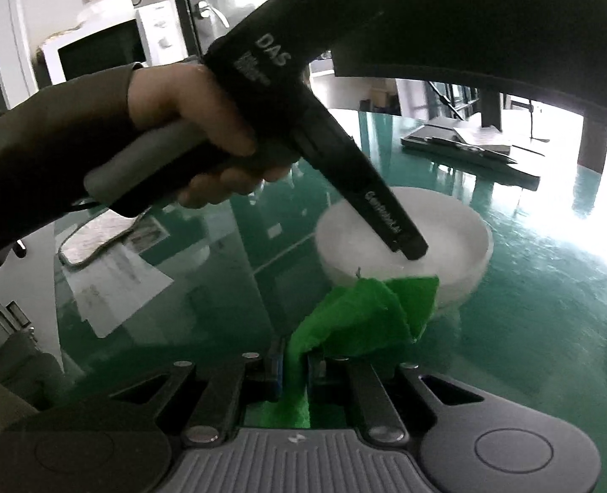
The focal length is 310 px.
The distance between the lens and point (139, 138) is 142 mm.
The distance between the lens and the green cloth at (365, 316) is 130 mm.
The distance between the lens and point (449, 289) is 145 mm.
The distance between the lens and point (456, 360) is 161 mm.
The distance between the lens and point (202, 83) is 120 mm.
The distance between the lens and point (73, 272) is 320 mm.
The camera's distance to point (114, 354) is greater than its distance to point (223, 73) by 92 mm.
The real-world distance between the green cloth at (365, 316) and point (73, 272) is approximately 369 mm.
